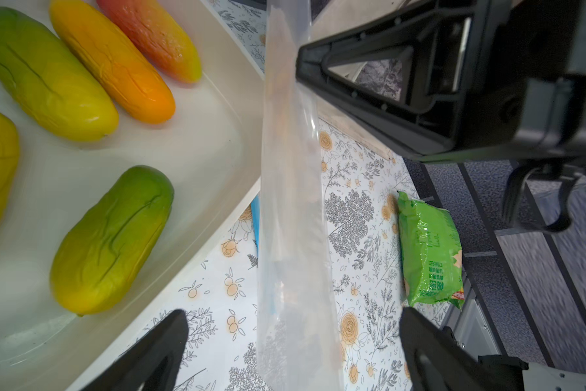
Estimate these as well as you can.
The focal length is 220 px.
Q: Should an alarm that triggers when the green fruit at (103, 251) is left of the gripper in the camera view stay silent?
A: No.
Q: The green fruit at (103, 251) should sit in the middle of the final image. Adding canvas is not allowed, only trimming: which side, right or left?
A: Right.
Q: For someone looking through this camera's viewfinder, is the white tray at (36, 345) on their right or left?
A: Left.
